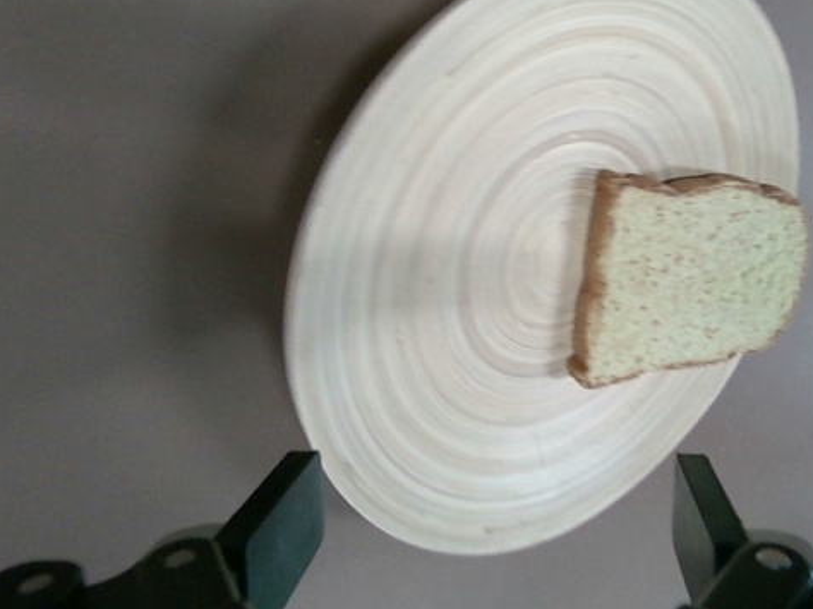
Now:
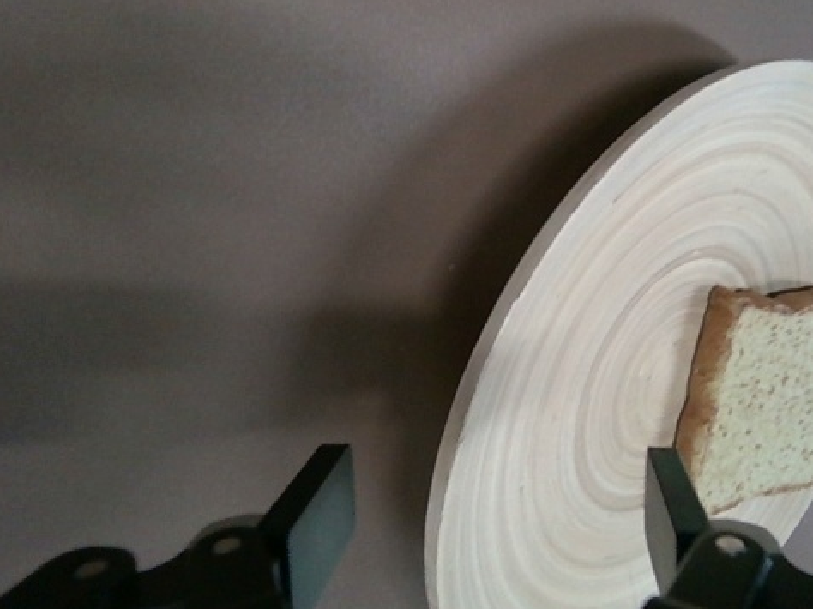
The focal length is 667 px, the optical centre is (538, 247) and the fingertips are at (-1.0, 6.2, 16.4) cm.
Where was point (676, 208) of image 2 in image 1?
[536, 89]
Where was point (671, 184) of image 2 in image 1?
[522, 64]
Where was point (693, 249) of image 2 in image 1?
[568, 132]
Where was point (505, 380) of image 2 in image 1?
[356, 236]
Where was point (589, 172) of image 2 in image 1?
[403, 47]
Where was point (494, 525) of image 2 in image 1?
[370, 369]
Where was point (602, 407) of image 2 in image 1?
[486, 277]
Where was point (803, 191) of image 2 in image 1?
[686, 77]
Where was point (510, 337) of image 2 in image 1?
[348, 199]
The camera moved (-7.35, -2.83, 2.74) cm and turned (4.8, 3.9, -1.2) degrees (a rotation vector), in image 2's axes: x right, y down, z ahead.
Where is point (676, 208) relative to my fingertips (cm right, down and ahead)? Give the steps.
In image 1: (536, 89)
Lens distortion: small
With the camera's turn undone = (536, 89) rotated by (-4.8, -3.9, 1.2) degrees = (494, 146)
Shift in x = 494 − 676 = -182 px
Pixels from centre = 494 − 538 = -44 px
Depth = (focal length × move right − pixels from centre × move ahead) ÷ shift = (667 × (-7.35) − (-44) × 2.74) ÷ (-182) = (-4902.45 − (-120.56)) ÷ (-182) = -4781.89 ÷ (-182) = 26.3 cm
Right of the camera = (x − centre x) × depth ÷ focal length = (676 − 538) × 26.3 ÷ 667 = 5.4 cm
Down from the camera = (y − centre y) × depth ÷ focal length = (208 − 247) × 26.3 ÷ 667 = -1.5 cm
Offset = (right, down, depth) − fingertips = (5.4, -1.5, 26.3) − (-1.0, 6.2, 16.4) = (6.4, -7.7, 9.9) cm
Between the fingers? no
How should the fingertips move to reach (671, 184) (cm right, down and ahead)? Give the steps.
In image 1: (522, 64)
Lens distortion: small
With the camera's turn undone = (522, 64) rotated by (-4.8, -3.9, 1.2) degrees = (480, 122)
Shift in x = 480 − 671 = -191 px
Pixels from centre = 480 − 538 = -58 px
Depth = (focal length × move right − pixels from centre × move ahead) ÷ shift = (667 × (-7.35) − (-58) × 2.74) ÷ (-191) = (-4902.45 − (-158.92)) ÷ (-191) = -4743.53 ÷ (-191) = 24.8 cm
Right of the camera = (x − centre x) × depth ÷ focal length = (671 − 538) × 24.8 ÷ 667 = 4.9 cm
Down from the camera = (y − centre y) × depth ÷ focal length = (184 − 247) × 24.8 ÷ 667 = -2.3 cm
Offset = (right, down, depth) − fingertips = (4.9, -2.3, 24.8) − (-1.0, 6.2, 16.4) = (5.9, -8.5, 8.4) cm
Between the fingers? no
